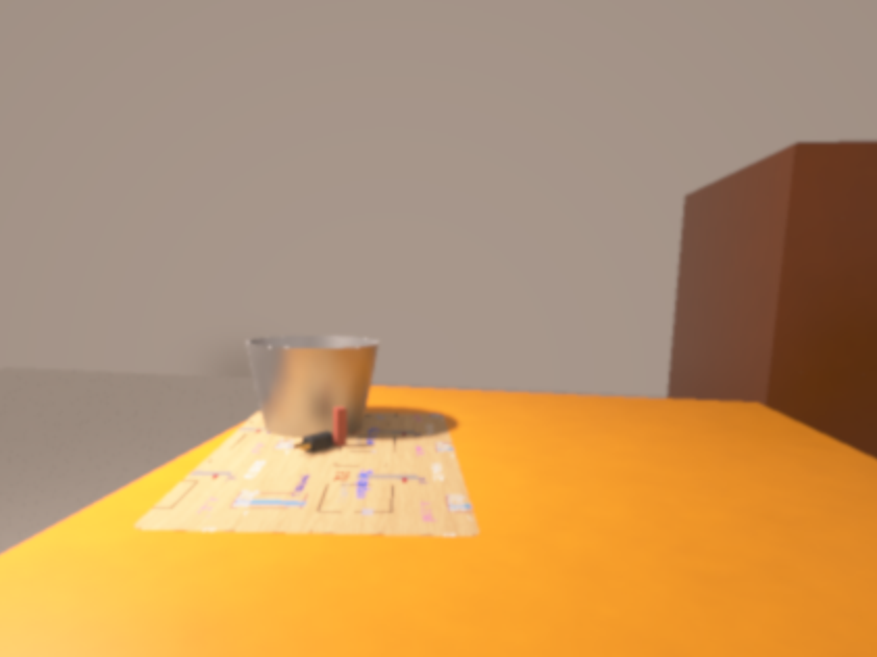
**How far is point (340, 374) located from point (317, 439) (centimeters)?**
10.6

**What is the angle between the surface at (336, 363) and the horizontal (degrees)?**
81

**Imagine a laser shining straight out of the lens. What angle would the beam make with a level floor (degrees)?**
4

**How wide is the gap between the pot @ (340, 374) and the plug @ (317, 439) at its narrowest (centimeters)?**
3.9

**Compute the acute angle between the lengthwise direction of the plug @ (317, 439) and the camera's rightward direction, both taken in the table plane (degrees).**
57

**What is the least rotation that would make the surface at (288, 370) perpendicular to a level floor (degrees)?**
10

